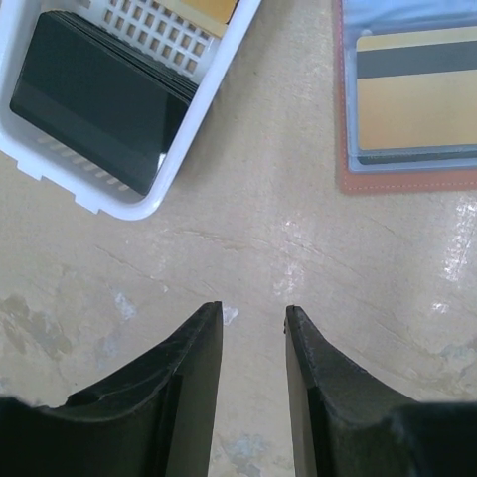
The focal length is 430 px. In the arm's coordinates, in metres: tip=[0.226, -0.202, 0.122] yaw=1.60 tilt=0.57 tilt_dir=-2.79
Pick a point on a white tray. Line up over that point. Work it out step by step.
White tray: at (137, 20)
Spot straight below the gripper: (296, 229)
Gap right in the picture ≈ -0.088 m
Gap up in the picture ≈ 0.113 m
Picture right, in the arm's axes = (cos(yaw), sin(yaw)) = (cos(1.60), sin(1.60)) = (-0.029, 1.000)
Picture up, in the arm's axes = (-sin(yaw), cos(yaw)) = (-1.000, -0.029)
Move = gap right * picture right + gap up * picture up = -0.088 * (-0.029, 1.000) + 0.113 * (-1.000, -0.029) = (-0.110, -0.091) m
New position = tip + move = (0.226, -0.202) + (-0.110, -0.091) = (0.116, -0.293) m
Length of the move = sqrt((-0.110)^2 + (-0.091)^2) = 0.143 m
Already lined up (within 0.02 m)? 0.143 >= 0.02, so no
